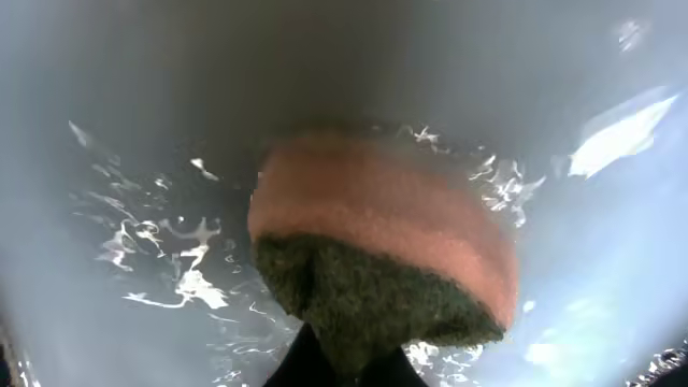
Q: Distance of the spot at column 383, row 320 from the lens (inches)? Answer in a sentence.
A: The camera is separated from the spot at column 383, row 320 by 2.8 in.
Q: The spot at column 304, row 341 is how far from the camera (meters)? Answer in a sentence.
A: The spot at column 304, row 341 has a depth from the camera of 0.069 m.
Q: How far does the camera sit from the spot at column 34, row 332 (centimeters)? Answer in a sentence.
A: The distance between the lens and the spot at column 34, row 332 is 10.1 cm.
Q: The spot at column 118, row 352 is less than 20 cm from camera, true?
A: yep
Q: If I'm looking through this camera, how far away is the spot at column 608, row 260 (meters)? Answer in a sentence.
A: The spot at column 608, row 260 is at a depth of 0.082 m.
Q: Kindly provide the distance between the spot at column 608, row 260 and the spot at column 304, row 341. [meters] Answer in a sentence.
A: The Euclidean distance from the spot at column 608, row 260 to the spot at column 304, row 341 measures 0.073 m.
